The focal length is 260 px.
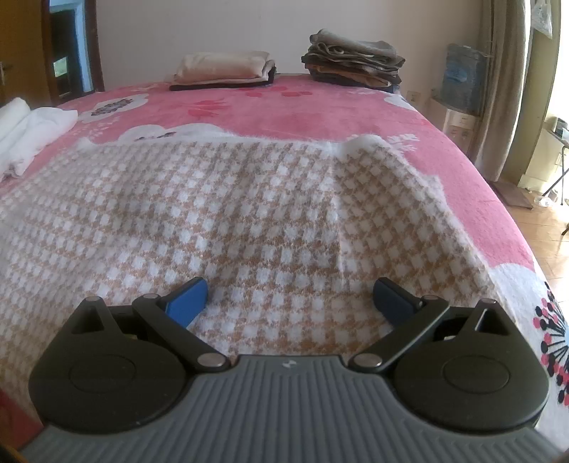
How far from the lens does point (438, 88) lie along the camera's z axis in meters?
1.238

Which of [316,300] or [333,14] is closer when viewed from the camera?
[316,300]

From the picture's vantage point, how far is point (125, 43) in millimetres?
1299

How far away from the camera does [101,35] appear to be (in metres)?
1.237

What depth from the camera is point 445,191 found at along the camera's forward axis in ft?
0.775

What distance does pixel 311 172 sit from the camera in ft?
0.497

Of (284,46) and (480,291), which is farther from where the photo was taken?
(284,46)

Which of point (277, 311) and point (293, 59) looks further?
point (293, 59)

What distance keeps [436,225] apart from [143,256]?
0.153 metres

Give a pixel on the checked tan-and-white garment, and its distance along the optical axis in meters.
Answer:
(248, 213), 0.140 meters

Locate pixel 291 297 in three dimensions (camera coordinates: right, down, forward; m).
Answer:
(0.001, 0.034, 0.119)

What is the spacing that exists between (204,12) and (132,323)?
1775mm

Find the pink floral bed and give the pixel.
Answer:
(355, 118)

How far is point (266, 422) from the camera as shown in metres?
0.038

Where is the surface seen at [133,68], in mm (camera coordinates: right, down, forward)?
(-1112, -1116, 1427)

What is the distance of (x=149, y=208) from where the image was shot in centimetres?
14.7

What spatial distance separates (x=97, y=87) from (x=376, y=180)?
2403 millimetres

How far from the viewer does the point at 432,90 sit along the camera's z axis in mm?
1282

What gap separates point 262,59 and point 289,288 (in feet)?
2.179
